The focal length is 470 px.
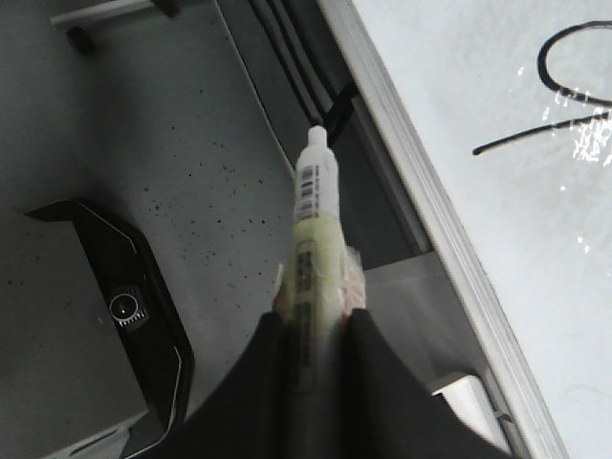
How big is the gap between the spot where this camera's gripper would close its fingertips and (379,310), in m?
0.471

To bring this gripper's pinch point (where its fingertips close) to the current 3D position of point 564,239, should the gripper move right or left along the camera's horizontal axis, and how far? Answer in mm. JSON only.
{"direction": "right", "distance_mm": 129}

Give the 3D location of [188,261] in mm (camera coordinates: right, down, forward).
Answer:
(-274, 95, 1061)

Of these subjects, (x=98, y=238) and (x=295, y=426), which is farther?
(x=98, y=238)

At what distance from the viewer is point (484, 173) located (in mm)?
259

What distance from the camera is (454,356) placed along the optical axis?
1.421 ft

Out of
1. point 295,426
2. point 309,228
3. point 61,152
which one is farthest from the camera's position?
point 61,152

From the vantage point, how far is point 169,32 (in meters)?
1.167

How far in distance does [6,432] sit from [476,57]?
567mm

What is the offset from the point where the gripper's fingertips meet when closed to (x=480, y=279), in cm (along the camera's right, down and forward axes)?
(9.7, 0.3, 15.1)

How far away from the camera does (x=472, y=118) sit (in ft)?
0.845

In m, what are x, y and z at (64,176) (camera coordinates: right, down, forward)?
(-0.553, -0.097, 1.064)

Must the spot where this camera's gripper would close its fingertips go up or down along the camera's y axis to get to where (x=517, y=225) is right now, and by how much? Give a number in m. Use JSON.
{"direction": "up", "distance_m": 0.029}

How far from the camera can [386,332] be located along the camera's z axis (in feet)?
1.905

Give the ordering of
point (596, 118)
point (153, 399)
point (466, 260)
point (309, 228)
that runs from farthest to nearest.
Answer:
point (153, 399)
point (466, 260)
point (596, 118)
point (309, 228)

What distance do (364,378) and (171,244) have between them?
1.034 metres

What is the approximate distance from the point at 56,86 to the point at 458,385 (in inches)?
43.51

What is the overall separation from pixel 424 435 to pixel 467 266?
217mm

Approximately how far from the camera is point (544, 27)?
230 millimetres

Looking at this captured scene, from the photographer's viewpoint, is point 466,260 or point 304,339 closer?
point 304,339

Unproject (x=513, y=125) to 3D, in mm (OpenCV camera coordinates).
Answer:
(106, -49, 246)

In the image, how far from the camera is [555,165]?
238 mm

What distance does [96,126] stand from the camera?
3.614ft

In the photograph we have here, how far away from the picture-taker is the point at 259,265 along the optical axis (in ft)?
3.547

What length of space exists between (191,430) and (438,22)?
253 mm

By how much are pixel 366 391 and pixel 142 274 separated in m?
0.926

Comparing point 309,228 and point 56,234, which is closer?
point 309,228
